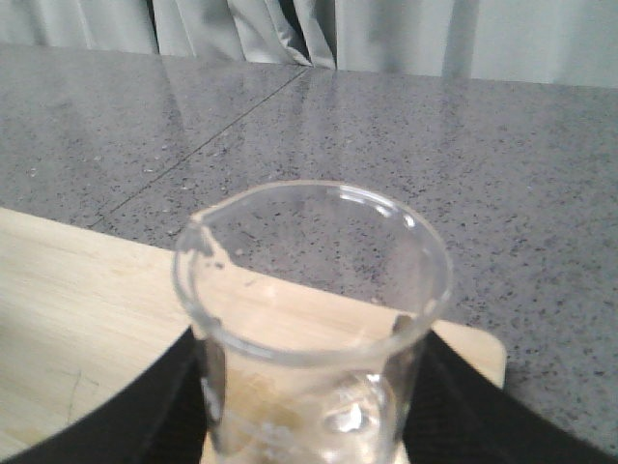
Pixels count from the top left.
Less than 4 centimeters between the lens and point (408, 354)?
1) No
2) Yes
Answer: 1)
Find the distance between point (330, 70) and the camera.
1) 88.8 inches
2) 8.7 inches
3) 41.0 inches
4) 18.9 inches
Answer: 4)
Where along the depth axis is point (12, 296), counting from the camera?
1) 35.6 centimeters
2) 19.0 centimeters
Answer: 2)
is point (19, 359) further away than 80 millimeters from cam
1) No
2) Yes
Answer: 2)
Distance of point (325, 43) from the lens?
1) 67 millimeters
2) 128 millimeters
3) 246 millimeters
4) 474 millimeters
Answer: 4)
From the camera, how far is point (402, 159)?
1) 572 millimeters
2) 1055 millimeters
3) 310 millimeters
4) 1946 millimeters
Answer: 3)
